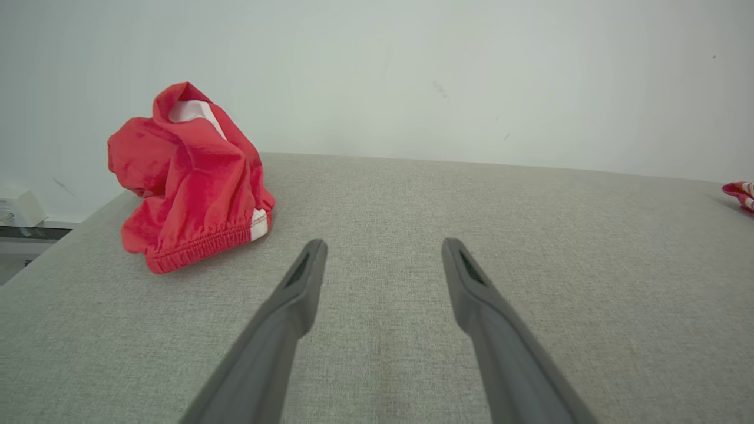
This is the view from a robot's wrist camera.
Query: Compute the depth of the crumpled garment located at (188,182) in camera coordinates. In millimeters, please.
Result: 233 millimeters or so.
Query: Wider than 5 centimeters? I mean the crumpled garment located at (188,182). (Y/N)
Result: Y
